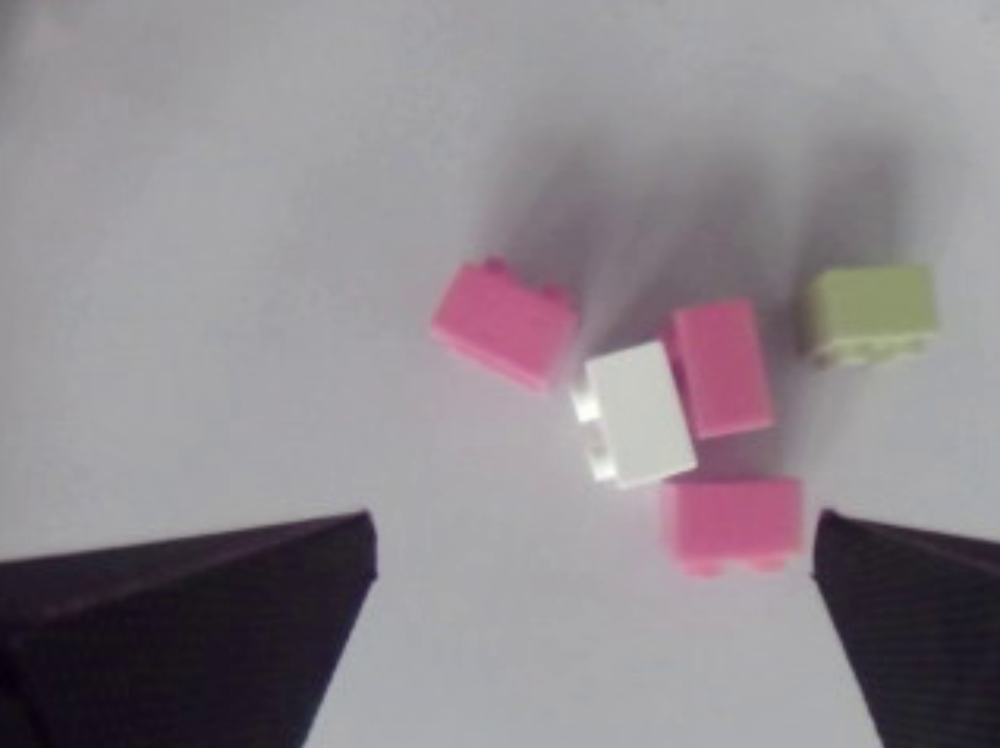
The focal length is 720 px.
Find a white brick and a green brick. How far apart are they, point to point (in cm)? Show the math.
White brick: at (639, 410), depth ~ 17.0 cm
Green brick: at (872, 309), depth ~ 17.6 cm
Difference in the image plane ~ 6.6 cm
Depth difference = 17.6 - 17.0 = 0.6 cm
Total distance = sqrt(difference in the image plane**2 + depth difference**2) = sqrt(6.6**2 + 0.6**2) = 6.6 cm
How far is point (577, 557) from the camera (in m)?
0.194
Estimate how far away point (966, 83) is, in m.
0.224
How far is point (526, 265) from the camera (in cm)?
20.7
